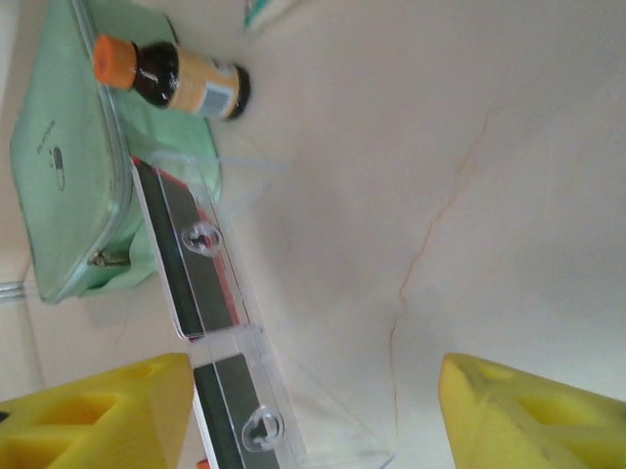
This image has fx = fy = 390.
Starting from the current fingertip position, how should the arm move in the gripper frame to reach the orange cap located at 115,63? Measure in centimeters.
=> 12.1 cm left / 6.2 cm up / 18.1 cm forward
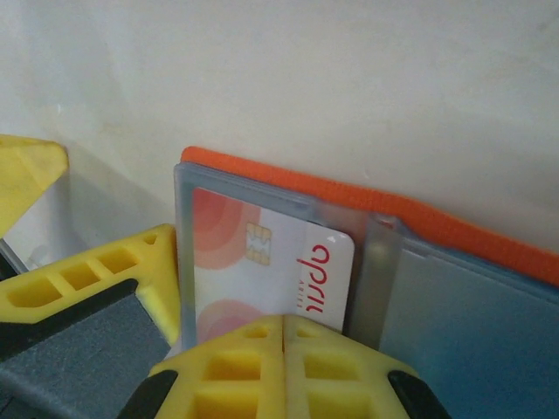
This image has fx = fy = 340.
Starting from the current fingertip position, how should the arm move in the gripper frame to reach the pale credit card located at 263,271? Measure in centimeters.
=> 0.5 cm left / 1.4 cm up / 0.8 cm forward
